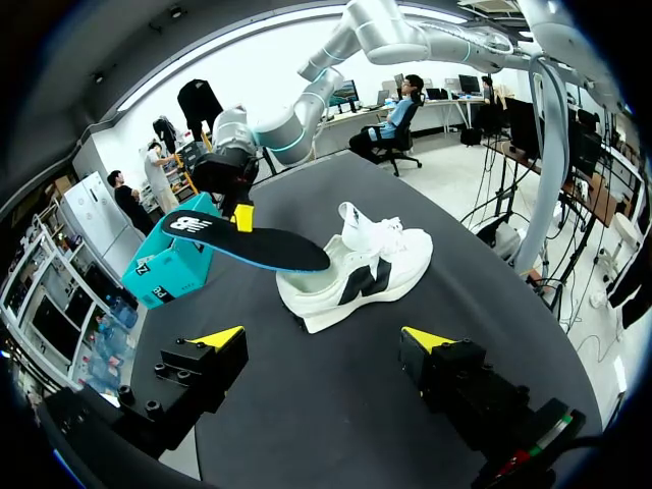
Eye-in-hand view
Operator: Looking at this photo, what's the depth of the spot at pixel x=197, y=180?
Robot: That's 12.1 inches.
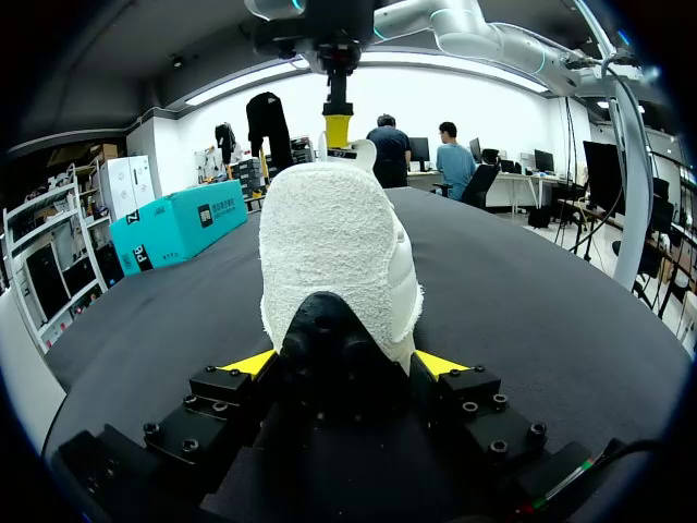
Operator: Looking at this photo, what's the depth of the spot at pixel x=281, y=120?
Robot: That's 75.5 inches.
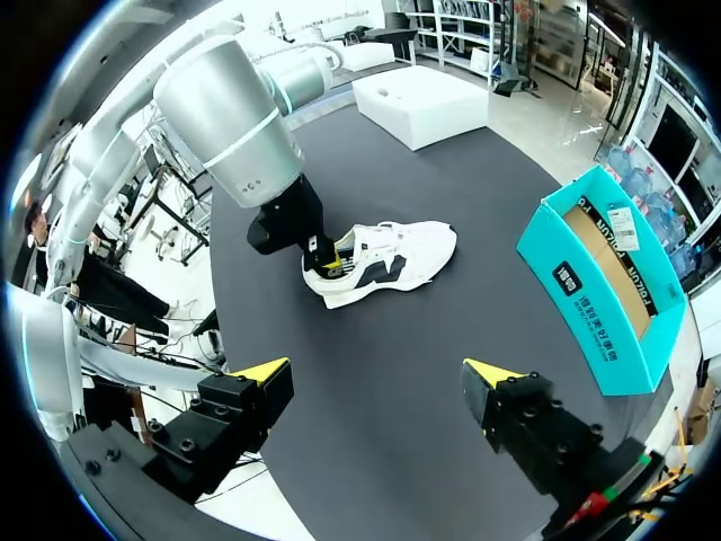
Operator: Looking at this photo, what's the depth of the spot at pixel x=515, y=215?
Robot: That's 18.5 inches.
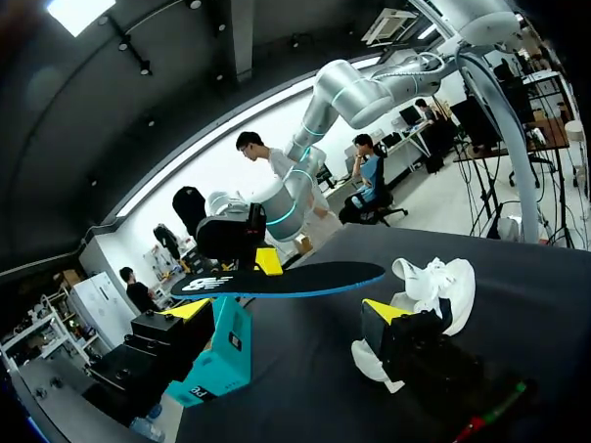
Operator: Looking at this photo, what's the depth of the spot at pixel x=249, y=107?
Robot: That's 110.9 inches.
